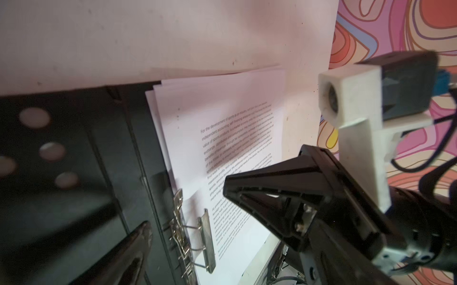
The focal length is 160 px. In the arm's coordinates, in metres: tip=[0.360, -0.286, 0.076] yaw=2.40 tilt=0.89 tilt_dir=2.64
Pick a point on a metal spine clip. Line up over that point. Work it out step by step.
Metal spine clip: pixel (178, 228)
Spot straight below the gripper: (169, 191)
Error right in the picture ~ 0.005 m
Error up in the picture ~ -0.038 m
Picture right, in the arm's axes = (cos(yaw), sin(yaw)) = (cos(2.40), sin(2.40)) = (-0.737, 0.675)
Picture up, in the arm's axes = (-sin(yaw), cos(yaw)) = (-0.675, -0.737)
Move = error right * picture right + error up * picture up = 0.005 * (-0.737, 0.675) + (-0.038) * (-0.675, -0.737) = (0.022, 0.031) m
Target = tip + move = (0.360, -0.286) + (0.022, 0.031) = (0.382, -0.255) m
Length of the move = sqrt(0.022**2 + 0.031**2) = 0.038 m
Lined up to begin with (within 0.02 m)? 0.038 >= 0.02, so no
